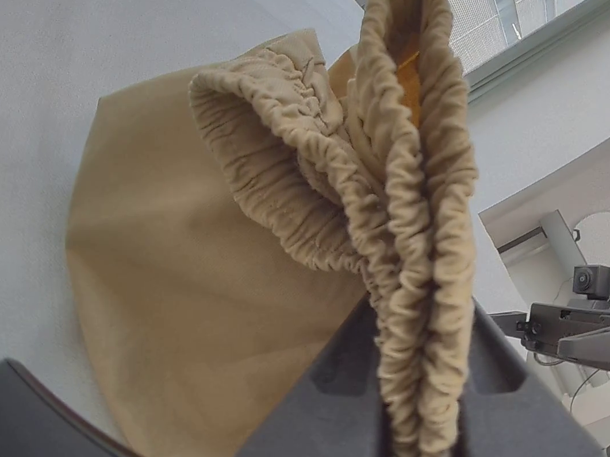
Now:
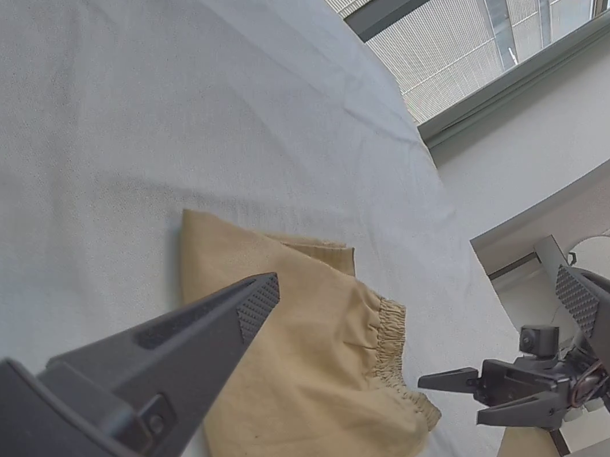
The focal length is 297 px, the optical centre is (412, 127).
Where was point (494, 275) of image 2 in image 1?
[502, 249]
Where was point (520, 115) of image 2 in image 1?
[525, 90]
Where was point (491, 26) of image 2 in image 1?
[494, 2]
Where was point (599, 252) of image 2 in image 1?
[604, 229]
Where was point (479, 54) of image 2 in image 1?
[482, 31]
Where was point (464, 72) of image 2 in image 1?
[467, 47]
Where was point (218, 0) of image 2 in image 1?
out of view
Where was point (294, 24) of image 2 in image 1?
out of view
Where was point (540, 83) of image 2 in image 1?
[545, 58]
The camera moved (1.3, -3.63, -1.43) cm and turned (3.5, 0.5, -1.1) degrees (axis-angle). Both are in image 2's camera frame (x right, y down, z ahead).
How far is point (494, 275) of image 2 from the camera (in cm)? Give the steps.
Match in image 1: (502, 249)
Lens distortion: too large to triangulate
Depth by eye ≈ 227.4 cm
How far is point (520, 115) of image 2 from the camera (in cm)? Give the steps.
Match in image 1: (525, 90)
Lens distortion: small
Without the rotation = (525, 90) rotated by (-3.5, -0.5, 1.1) degrees = (522, 111)
Disparity in y = 111 − 115 = -4 px, too small to triangulate
Depth by eye ≈ 205.7 cm
